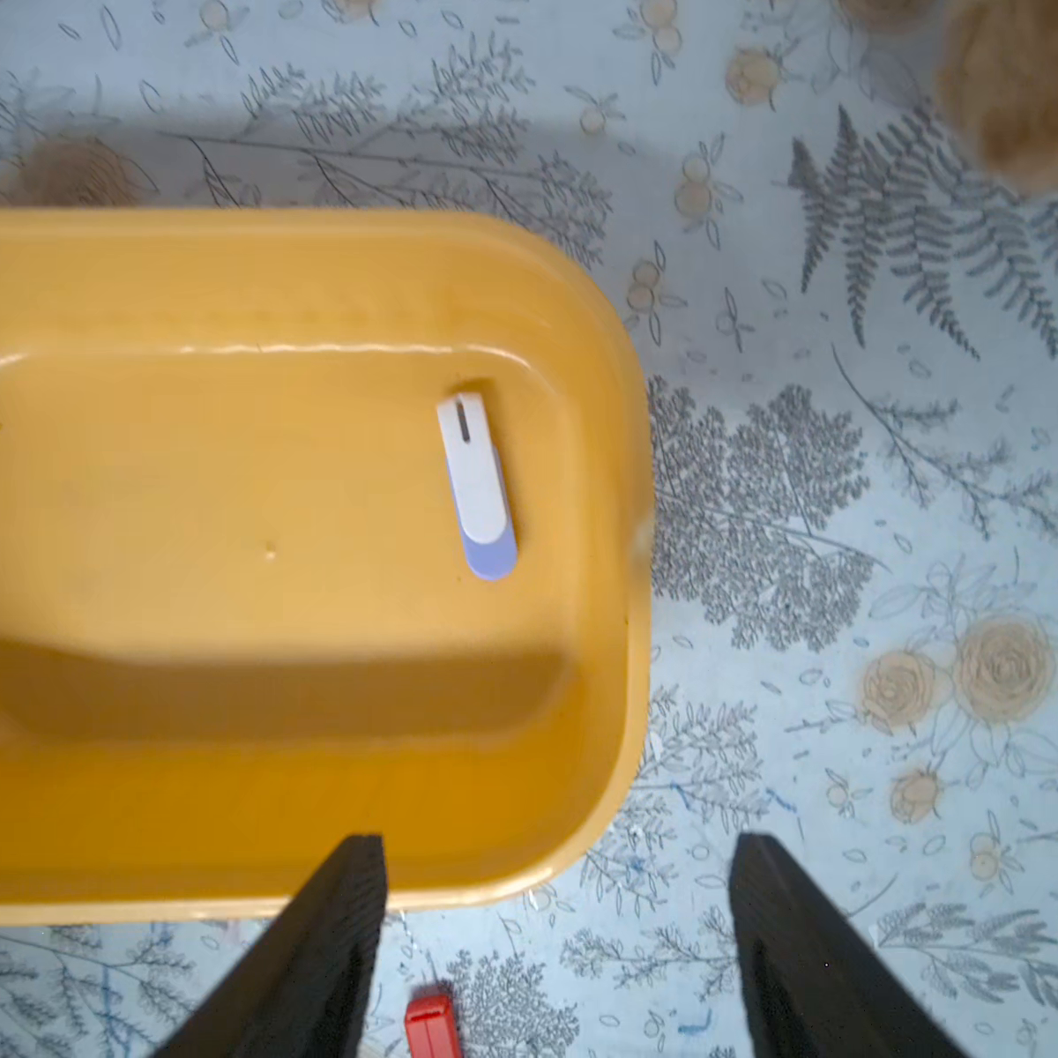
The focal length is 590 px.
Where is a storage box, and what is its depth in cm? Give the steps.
Pixel: (179, 231)
Opposite edges: (185, 211), (185, 920)
Size in the image = 920 - 211 = 709 px
Real size ≈ 16.5 cm
Depth = focal length * real size / size in the image = 590 * 16.5 / 709 = 13.7 cm
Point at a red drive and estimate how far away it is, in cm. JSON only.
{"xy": [435, 1024], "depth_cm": 21.9}
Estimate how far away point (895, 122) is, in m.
0.211
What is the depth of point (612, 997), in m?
0.227
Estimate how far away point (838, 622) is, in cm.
22.1
